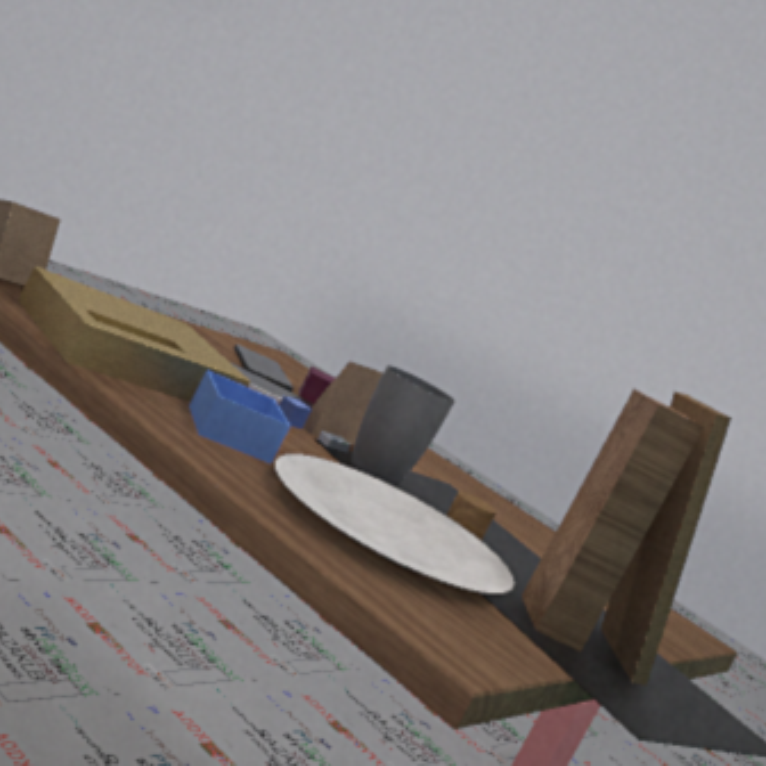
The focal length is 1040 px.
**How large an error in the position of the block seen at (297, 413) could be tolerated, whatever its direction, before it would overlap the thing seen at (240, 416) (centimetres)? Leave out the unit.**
11.0

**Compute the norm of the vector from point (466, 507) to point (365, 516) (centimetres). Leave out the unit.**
14.4

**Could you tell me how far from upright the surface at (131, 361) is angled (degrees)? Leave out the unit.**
0

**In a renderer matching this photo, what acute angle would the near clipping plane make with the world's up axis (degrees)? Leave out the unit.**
7

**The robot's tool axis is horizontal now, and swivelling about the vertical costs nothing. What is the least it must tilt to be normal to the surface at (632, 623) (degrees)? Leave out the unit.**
12

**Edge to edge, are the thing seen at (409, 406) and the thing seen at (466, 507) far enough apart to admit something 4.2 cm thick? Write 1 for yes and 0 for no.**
1

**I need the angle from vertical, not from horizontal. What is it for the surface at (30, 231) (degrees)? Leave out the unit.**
15

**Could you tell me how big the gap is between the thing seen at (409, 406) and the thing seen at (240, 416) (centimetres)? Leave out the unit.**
11.8

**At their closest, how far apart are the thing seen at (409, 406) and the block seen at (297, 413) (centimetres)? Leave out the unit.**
6.8

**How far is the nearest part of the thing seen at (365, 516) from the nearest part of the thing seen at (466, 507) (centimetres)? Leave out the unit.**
0.8

